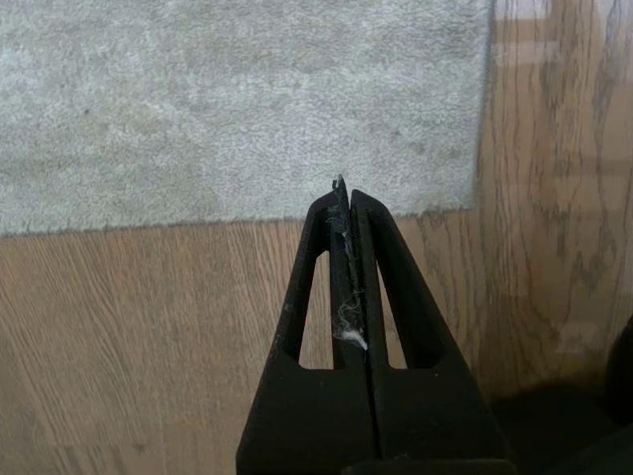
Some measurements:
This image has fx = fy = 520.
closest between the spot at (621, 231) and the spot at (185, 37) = the spot at (185, 37)
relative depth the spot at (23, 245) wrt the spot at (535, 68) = 7 cm
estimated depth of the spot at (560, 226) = 50 cm
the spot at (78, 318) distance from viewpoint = 54 cm
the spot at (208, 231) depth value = 49 cm
